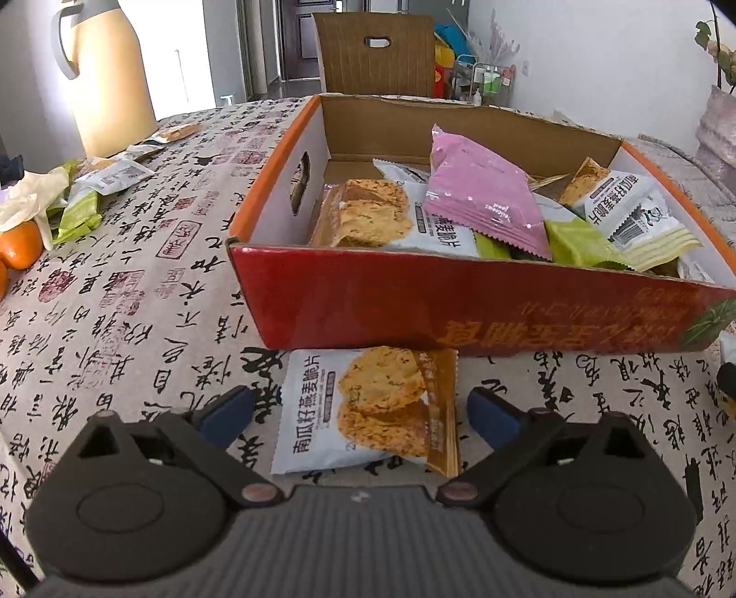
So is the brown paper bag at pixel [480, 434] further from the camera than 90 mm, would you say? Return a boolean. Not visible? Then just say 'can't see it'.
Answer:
can't see it
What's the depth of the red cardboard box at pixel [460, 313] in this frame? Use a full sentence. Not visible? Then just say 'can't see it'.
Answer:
From where the picture was taken, the red cardboard box at pixel [460, 313] is about 140 mm away.
